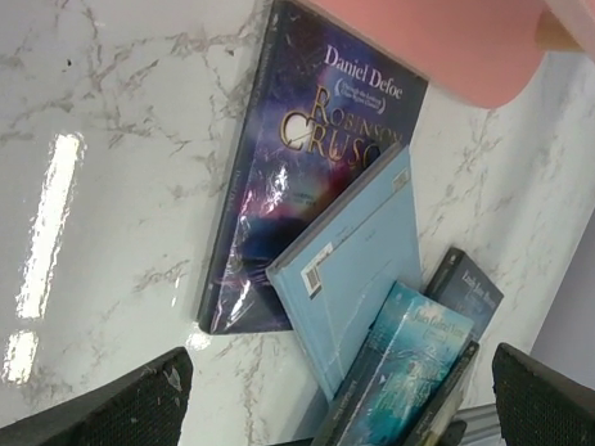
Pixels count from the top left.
1. How far past the fingertips, in the pointing direction, is the light blue paperback at <334, 275>? Give it in cm. Digits only.
16.7
2. Need the left-right offset of the light blue paperback at <334, 275> wrt the fingertips. Give it in cm.
0.5 to the left
